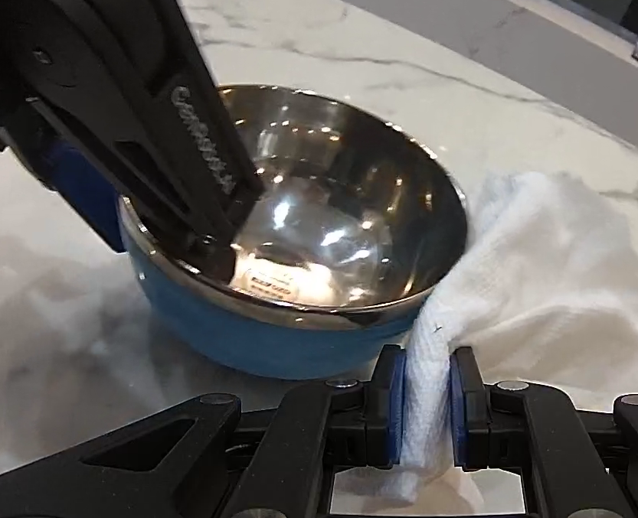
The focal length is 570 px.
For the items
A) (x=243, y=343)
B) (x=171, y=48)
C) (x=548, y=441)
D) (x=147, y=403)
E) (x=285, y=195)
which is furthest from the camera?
(x=285, y=195)

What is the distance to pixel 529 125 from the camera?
46.7 cm

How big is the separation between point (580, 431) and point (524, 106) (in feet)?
1.57

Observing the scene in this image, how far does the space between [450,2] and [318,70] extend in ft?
3.71

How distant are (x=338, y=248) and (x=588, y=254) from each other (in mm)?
94

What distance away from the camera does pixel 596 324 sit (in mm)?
150

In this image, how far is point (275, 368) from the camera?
17.8 cm

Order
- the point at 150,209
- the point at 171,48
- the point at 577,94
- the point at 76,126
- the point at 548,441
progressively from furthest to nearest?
the point at 577,94 → the point at 150,209 → the point at 76,126 → the point at 171,48 → the point at 548,441

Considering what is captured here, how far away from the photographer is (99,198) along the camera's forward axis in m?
0.20

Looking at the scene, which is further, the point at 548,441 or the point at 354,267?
the point at 354,267

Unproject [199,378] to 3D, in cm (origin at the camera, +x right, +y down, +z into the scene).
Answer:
(-4.7, 4.6, 21.5)

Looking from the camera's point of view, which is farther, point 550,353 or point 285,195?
point 285,195

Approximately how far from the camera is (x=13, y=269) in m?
0.23

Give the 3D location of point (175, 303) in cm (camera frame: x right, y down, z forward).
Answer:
(-4.5, 1.4, 17.6)

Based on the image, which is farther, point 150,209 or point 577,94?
point 577,94

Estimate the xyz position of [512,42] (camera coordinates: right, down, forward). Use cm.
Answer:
(48.7, -56.3, 134.9)

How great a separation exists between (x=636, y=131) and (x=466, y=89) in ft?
3.44

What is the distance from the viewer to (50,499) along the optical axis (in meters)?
0.06

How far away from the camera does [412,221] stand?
211 millimetres

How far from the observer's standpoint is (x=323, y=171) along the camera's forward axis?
0.23 metres

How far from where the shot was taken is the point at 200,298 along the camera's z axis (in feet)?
0.55

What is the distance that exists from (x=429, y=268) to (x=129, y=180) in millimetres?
103

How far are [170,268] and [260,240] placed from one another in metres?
0.06
